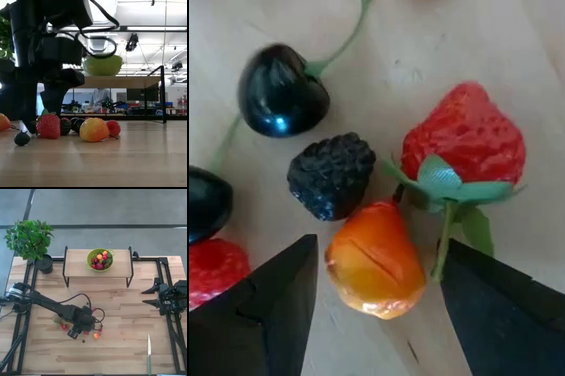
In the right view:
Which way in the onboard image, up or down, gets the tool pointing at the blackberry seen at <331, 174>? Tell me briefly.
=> Up from the camera's view.
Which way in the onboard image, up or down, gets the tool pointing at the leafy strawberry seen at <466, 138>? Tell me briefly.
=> Up from the camera's view.
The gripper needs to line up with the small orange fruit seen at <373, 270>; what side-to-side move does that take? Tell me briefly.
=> From here, 0.3 centimeters to the left.
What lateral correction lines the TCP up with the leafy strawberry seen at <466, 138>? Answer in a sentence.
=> It comes to 1.8 centimeters to the right.
